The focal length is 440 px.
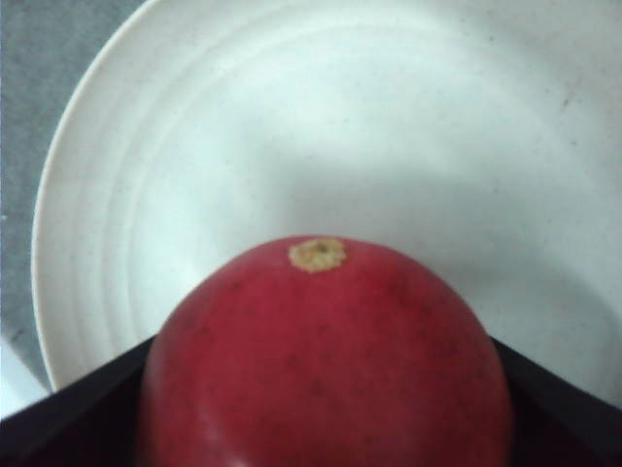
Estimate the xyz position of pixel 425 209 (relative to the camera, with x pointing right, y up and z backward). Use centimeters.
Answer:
(3.1, 0.7, -12.9)

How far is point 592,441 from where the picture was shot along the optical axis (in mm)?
65

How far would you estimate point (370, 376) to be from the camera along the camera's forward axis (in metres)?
0.069

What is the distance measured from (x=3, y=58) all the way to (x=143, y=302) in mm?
109

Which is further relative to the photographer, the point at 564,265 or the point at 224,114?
the point at 224,114

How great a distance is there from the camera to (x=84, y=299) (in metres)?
0.149

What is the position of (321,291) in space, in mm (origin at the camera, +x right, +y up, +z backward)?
(0, -10, -76)

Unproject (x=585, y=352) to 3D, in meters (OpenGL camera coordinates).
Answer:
(0.074, -0.033, -0.122)

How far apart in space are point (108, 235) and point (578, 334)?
0.147 m

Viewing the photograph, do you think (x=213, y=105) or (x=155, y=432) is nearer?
(x=155, y=432)

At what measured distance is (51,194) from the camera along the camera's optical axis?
13.9 cm

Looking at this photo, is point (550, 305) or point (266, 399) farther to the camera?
point (550, 305)

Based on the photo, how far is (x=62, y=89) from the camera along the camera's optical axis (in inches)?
6.32

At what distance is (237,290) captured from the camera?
7.9cm

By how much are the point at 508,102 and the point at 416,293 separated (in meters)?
0.068

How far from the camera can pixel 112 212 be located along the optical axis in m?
0.147

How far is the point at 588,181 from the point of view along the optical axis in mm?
115

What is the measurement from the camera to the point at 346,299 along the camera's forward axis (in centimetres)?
7.6

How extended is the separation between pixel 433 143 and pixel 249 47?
6.4 centimetres

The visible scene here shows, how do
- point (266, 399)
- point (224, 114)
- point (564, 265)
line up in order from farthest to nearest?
point (224, 114)
point (564, 265)
point (266, 399)

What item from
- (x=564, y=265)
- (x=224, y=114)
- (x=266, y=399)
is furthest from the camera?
(x=224, y=114)

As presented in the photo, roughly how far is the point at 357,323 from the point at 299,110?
8.3 cm

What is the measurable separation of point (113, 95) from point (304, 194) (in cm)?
6.5
